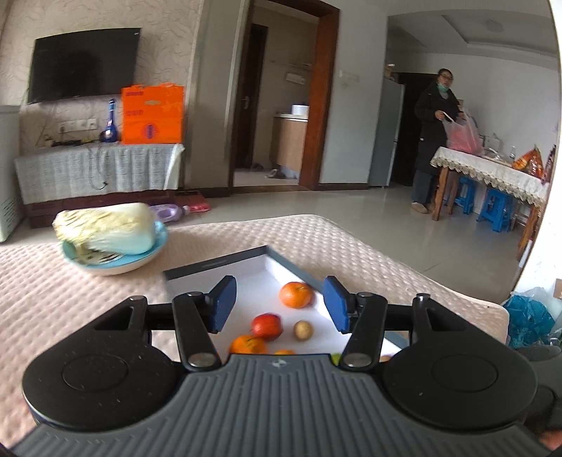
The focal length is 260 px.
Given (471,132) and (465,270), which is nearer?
(465,270)

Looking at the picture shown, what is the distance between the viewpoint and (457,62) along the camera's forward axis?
2.98m

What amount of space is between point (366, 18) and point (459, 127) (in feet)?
5.43

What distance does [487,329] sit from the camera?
27.6cm

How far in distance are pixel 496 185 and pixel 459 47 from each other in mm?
2827

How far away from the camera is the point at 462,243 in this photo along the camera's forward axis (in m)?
1.96

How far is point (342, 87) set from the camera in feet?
8.31

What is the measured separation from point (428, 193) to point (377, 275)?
2.62 metres

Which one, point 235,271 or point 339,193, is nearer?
point 235,271

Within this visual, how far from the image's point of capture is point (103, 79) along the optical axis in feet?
4.54

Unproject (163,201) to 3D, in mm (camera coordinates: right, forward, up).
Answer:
(-804, 1674, 132)

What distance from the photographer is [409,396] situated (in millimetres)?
44

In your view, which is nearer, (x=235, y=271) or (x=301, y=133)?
(x=235, y=271)

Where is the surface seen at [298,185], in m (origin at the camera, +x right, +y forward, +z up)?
(0.205, 3.005, 0.404)

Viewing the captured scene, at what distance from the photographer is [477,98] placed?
2.88 metres

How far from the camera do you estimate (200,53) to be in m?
1.73

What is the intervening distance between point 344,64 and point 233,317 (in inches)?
113.23

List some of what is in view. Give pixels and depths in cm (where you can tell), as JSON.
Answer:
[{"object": "blue bowl", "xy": [116, 264]}, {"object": "cabbage", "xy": [109, 225], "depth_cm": 35.7}]
